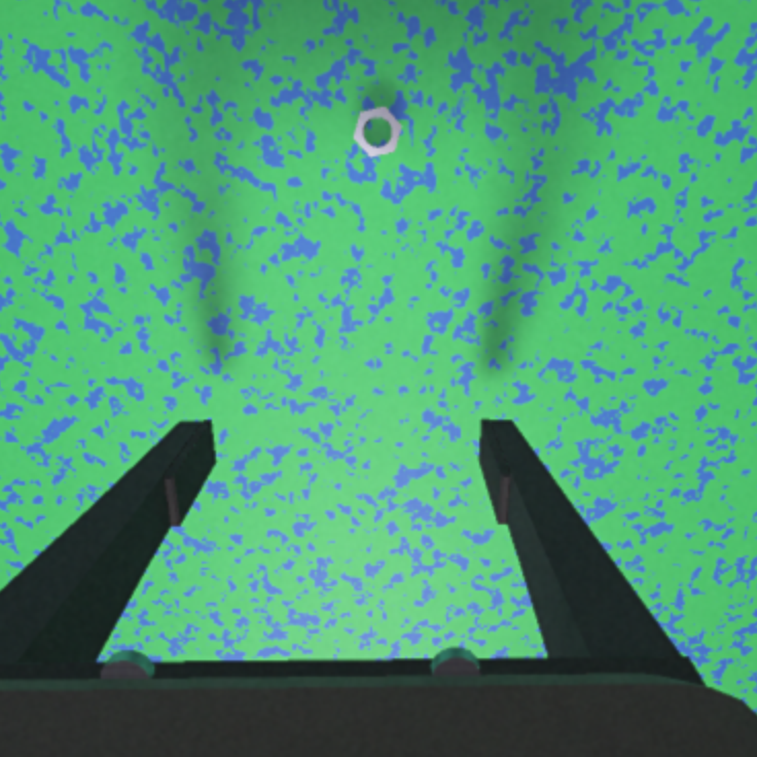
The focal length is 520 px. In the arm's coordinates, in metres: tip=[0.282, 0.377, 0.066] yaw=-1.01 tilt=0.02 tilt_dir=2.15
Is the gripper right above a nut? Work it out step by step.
Nut: at (373, 116)
Where the gripper would land: (352, 411)
Error right in the image ≈ 0.007 m
Error up in the image ≈ 0.075 m
Image right, in the arm's axes = (cos(yaw), sin(yaw)) = (cos(-1.01), sin(-1.01)) = (0.532, -0.847)
Image up, in the arm's axes = (-sin(yaw), cos(yaw)) = (0.847, 0.532)
Move = error right × image right + error up × image up = 0.007 × (0.532, -0.847) + 0.075 × (0.847, 0.532) = (0.067, 0.034) m
Goal = tip + move = (0.282, 0.377) + (0.067, 0.034) = (0.349, 0.411) m
Distance to move = √(0.067² + 0.034²) = 0.075 m
Lined up (within 0.02 m)? 0.075 ≥ 0.02, so no
